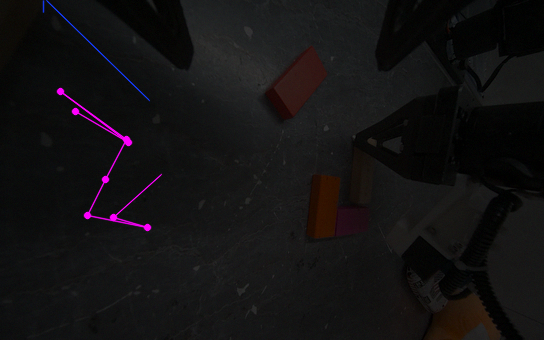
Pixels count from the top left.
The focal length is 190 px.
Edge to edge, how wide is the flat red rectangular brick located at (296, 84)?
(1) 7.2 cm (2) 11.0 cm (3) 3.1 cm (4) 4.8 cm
3

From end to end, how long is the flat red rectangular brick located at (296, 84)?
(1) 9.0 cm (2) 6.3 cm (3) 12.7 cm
2

